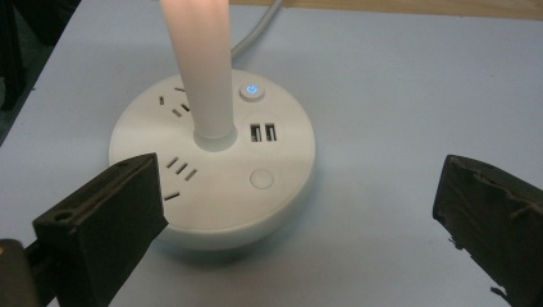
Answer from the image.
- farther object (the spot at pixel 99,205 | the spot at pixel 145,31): the spot at pixel 145,31
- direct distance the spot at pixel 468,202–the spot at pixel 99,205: 9.4 cm
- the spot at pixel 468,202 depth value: 7.5 cm
